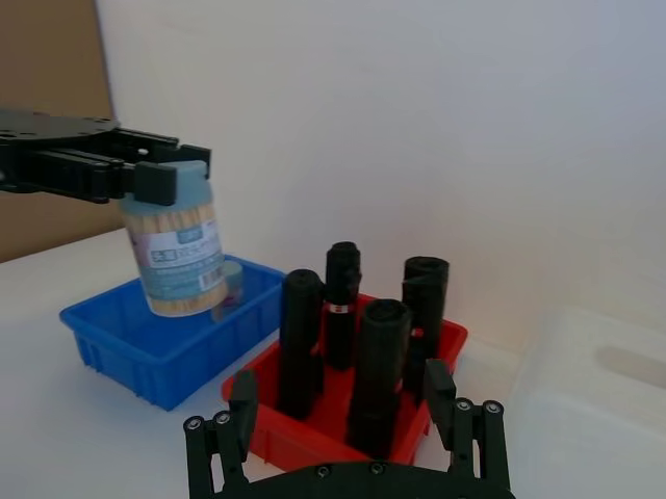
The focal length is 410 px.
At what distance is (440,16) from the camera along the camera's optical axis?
48.0cm

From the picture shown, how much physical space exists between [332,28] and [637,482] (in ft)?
2.021

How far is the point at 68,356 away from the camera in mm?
509

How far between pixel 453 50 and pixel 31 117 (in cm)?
43.8

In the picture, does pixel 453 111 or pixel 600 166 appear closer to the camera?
pixel 600 166

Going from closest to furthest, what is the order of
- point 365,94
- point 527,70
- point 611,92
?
point 611,92, point 527,70, point 365,94

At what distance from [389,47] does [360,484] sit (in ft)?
1.736

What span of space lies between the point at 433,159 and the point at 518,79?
0.133 m

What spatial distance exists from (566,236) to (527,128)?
13.6cm

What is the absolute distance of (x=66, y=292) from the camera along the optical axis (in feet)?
2.081

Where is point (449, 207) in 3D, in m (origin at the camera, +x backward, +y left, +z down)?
(-0.547, -0.157, -0.057)

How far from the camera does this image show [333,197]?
2.097ft

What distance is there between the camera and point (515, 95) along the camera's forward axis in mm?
464

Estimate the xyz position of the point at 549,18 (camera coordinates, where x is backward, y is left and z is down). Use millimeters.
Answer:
(-426, -229, -244)

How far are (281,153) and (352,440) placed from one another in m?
0.449

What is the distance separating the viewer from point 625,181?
435 mm

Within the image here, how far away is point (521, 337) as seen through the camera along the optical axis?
0.554m

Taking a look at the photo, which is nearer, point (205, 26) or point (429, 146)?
point (429, 146)

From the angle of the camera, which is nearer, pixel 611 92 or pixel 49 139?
pixel 49 139

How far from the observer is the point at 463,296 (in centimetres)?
57.9

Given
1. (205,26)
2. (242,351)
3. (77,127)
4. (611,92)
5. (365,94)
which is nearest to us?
(77,127)

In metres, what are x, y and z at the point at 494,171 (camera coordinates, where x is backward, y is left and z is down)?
(-0.502, -0.201, -0.097)

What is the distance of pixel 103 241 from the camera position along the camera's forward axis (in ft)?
2.589
